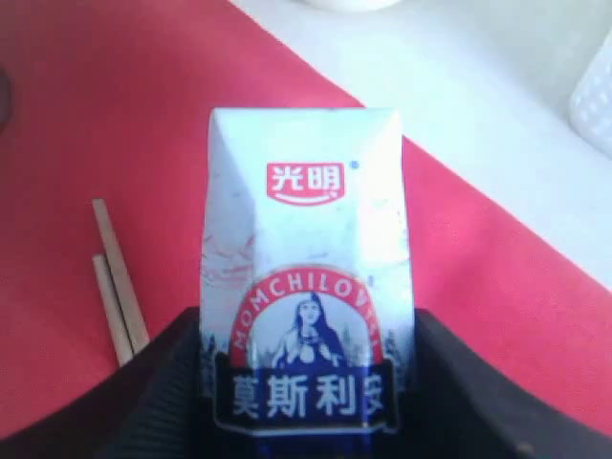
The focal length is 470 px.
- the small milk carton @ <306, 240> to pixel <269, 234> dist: 0.7 cm
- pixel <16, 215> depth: 19.3 cm
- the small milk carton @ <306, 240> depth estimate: 9.4 cm
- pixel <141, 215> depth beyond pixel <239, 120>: 9.0 cm
